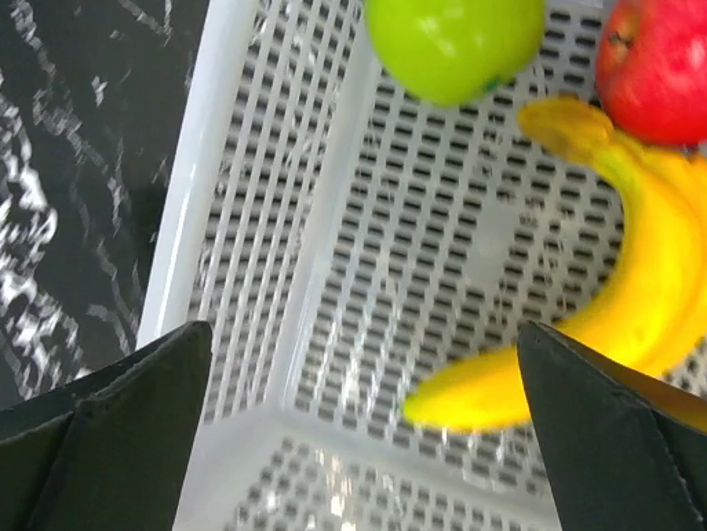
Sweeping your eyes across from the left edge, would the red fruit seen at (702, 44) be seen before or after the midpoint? after
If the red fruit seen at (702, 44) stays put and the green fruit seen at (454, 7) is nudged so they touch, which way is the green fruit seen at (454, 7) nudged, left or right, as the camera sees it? right
